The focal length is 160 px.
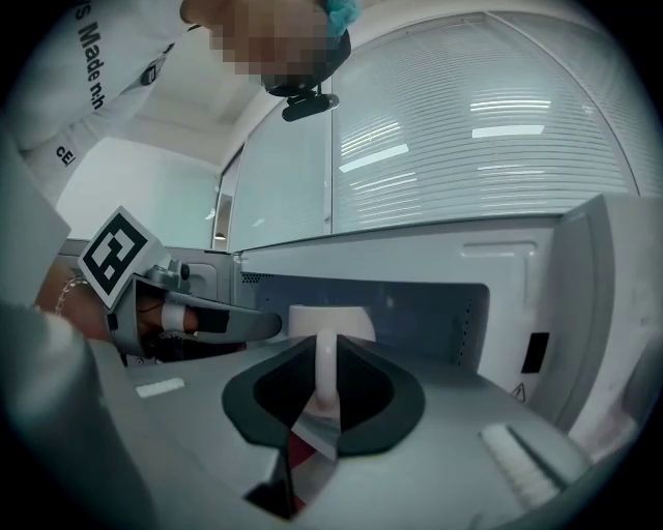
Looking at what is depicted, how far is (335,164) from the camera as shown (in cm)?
54.8

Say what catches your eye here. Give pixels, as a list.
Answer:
- cup handle [325, 378]

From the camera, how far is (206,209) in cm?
172.4

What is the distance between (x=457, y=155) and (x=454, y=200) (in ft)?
0.447

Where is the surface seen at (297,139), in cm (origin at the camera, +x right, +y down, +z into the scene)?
(-18.5, -67.5, 71.0)

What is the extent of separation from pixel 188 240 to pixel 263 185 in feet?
5.201

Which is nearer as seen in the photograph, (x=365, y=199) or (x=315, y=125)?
(x=365, y=199)

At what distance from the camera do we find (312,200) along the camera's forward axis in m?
0.602

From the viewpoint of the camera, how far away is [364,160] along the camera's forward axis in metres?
0.481

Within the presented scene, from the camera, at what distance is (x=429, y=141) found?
0.347 metres

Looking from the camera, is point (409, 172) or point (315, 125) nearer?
point (409, 172)

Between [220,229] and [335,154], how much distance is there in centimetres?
189.3

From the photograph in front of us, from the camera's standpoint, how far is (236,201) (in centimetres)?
117.1

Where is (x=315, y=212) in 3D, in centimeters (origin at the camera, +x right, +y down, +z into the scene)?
(-6.3, -19.5, 58.6)

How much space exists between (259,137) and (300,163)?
0.858 metres

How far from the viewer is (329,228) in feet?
1.721

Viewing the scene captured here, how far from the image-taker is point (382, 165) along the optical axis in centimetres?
44.0

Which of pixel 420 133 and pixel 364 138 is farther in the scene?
pixel 364 138
